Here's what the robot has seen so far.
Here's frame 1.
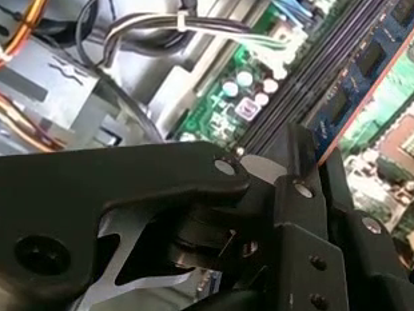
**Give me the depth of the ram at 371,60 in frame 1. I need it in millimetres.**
around 140 mm

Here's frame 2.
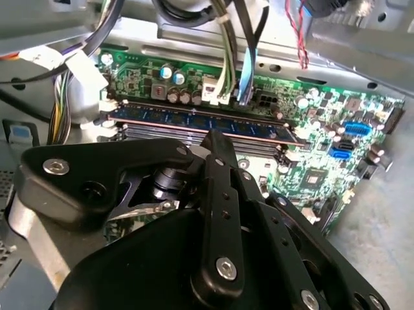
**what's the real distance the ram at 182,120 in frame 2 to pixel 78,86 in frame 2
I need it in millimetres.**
around 91 mm

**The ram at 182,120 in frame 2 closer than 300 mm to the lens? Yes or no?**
yes

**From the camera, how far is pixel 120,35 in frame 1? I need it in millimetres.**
around 245 mm

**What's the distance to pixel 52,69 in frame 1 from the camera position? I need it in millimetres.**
around 253 mm

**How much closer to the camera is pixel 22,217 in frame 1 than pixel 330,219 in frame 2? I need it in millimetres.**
188 mm

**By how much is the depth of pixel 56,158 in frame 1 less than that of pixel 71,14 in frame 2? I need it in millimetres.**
50 mm

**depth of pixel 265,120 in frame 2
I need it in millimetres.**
around 204 mm

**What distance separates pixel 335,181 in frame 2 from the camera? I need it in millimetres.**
around 250 mm

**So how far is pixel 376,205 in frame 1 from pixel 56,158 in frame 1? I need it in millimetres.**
around 264 mm

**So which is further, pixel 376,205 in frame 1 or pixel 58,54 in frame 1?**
pixel 376,205 in frame 1

